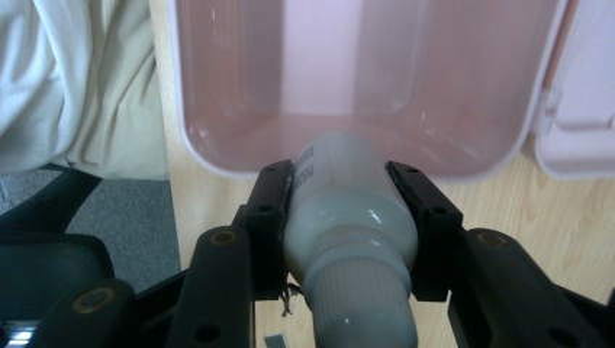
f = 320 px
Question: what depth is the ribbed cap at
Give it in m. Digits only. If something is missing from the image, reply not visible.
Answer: 0.058

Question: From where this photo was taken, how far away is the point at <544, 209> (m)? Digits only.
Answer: 0.309

